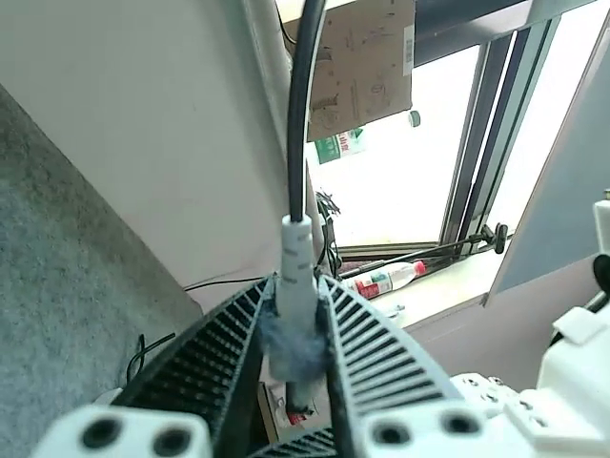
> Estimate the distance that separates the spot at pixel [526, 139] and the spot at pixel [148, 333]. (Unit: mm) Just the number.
967
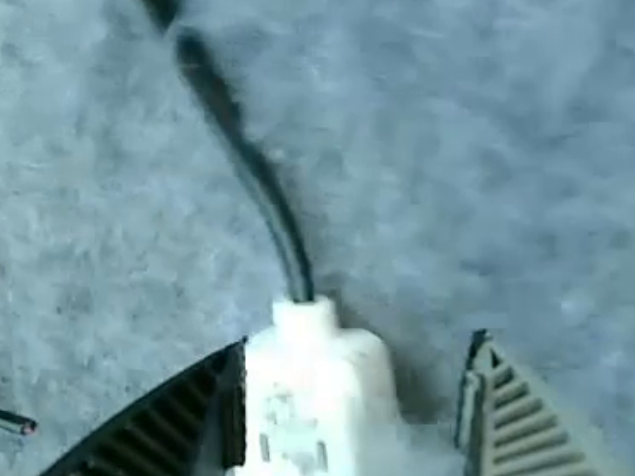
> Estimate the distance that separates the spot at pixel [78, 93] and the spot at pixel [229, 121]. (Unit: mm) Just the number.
31
